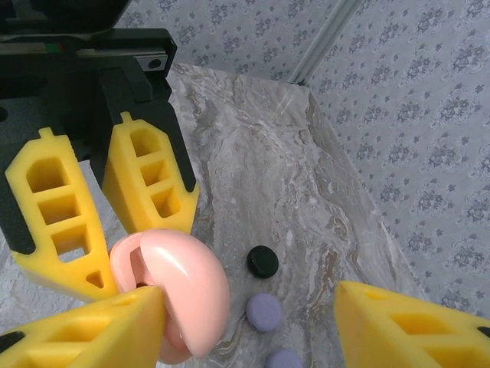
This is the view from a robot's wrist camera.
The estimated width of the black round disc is 2 inches.
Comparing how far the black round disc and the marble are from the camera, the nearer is the black round disc.
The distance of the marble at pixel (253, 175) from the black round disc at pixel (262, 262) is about 7 inches.
